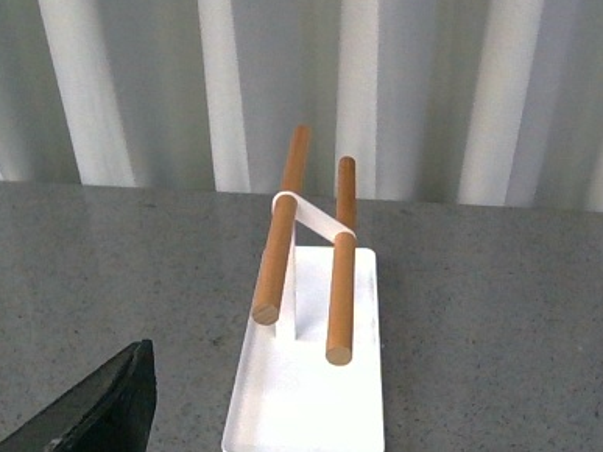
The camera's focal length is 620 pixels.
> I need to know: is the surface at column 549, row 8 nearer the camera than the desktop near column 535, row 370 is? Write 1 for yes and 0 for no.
0
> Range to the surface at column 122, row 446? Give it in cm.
Around 8.8 centimetres.
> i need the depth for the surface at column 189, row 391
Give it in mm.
Roughly 460 millimetres.
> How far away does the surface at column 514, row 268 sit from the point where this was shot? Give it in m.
About 0.594 metres from the camera.
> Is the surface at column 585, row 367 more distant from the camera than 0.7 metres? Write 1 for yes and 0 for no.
0
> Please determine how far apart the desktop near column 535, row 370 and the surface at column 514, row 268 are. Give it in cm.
Close to 14.3 centimetres.
